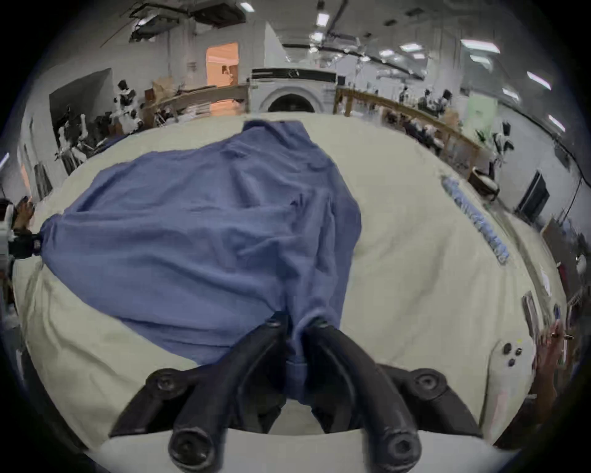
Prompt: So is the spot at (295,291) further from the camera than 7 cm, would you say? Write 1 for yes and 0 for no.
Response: 1

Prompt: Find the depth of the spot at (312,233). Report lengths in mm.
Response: about 206 mm

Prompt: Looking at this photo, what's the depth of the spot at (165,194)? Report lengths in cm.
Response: about 26.3 cm

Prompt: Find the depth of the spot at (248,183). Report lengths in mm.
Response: about 267 mm

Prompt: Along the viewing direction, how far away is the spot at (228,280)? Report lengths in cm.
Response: about 17.5 cm

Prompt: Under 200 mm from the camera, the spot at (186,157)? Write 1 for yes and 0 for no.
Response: 0

